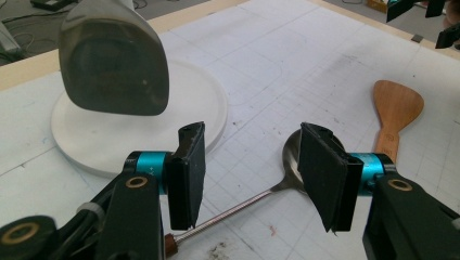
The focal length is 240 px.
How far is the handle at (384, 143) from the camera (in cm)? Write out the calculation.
Actual span ≈ 2.5 cm
Edges: (377, 142), (397, 147)
Apparent span = √((397 − 377)² + (147 − 142)²) = 21 px
Distance = focal length × actual span ÷ apparent span = 240 × 2.5 ÷ 21 = 28.6 cm
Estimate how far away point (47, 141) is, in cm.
25.7
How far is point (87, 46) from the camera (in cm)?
17.9
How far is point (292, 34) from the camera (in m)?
0.489
